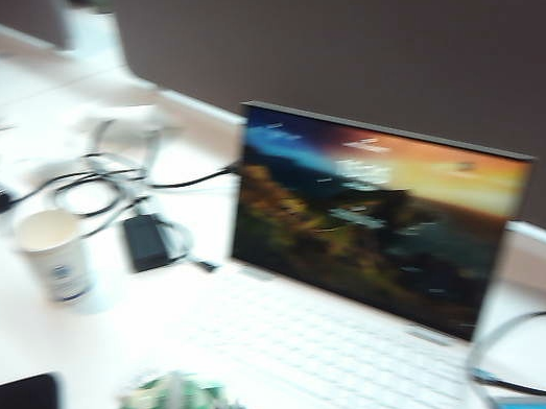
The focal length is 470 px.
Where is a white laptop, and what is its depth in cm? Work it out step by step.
Pixel: (337, 321)
Opposite edges: (223, 267), (471, 335)
Size in pixels = sqrt((471 - 223)^2 + (335 - 267)^2) = 257 px
Physical size ≈ 28.5 cm
Distance from the camera = focal length * physical size / size in pixels = 470 * 28.5 / 257 = 52.1 cm
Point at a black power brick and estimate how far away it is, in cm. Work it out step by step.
Pixel: (146, 245)
Opposite edges: (128, 246), (162, 237)
Size in pixels = sqrt((162 - 128)^2 + (246 - 237)^2) = 35 px
Physical size ≈ 4.3 cm
Distance from the camera = focal length * physical size / size in pixels = 470 * 4.3 / 35 = 57.7 cm
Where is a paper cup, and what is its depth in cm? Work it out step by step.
Pixel: (47, 236)
Opposite edges: (43, 211), (61, 301)
Size in pixels = sqrt((61 - 43)^2 + (301 - 211)^2) = 92 px
Physical size ≈ 10.3 cm
Distance from the camera = focal length * physical size / size in pixels = 470 * 10.3 / 92 = 52.6 cm
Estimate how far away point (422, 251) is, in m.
0.49
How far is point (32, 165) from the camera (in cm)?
79.3
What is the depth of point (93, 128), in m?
0.84
